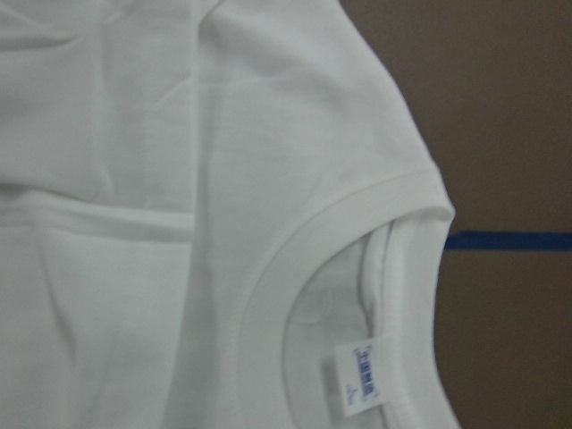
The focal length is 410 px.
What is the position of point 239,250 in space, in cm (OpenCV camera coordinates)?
(-2.2, 1.7, 19.1)

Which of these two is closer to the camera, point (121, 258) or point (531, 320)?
point (121, 258)

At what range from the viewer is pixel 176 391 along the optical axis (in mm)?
177

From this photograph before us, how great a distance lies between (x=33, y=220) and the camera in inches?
6.92

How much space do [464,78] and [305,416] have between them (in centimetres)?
19.1

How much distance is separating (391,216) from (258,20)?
0.118 m

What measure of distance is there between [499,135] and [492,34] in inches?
2.33

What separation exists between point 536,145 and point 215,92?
0.173 m

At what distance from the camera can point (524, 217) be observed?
0.712 ft

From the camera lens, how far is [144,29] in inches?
7.76

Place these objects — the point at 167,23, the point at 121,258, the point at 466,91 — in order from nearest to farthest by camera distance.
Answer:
1. the point at 121,258
2. the point at 167,23
3. the point at 466,91

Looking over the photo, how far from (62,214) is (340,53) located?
152 millimetres

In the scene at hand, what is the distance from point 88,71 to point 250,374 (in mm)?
157

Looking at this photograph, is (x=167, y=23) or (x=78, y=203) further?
(x=167, y=23)

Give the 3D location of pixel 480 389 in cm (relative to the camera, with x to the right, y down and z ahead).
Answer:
(9.4, 8.6, 20.1)

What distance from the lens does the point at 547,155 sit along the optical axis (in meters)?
0.224

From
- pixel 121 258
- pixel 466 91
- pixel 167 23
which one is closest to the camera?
pixel 121 258

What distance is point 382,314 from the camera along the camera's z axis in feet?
0.643

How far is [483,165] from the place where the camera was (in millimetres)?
218

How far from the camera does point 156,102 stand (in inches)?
7.63

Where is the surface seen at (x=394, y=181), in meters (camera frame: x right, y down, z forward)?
(0.052, -0.015, 0.201)

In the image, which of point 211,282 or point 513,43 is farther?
point 513,43

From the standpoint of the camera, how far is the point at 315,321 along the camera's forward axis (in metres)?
0.192
